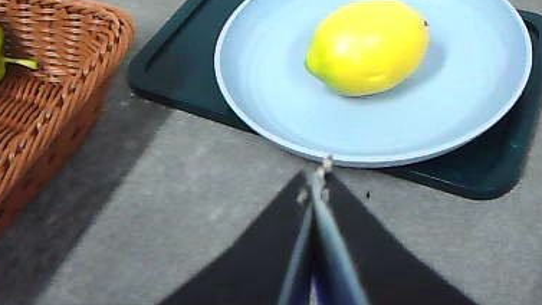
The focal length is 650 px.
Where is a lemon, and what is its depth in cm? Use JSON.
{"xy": [368, 43], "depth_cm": 37.2}
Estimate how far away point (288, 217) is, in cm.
10.6
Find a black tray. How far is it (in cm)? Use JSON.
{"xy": [170, 72], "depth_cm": 44.5}
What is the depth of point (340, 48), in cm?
37.2
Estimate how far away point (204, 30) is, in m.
0.475
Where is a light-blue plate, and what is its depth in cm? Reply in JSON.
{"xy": [467, 82], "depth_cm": 40.8}
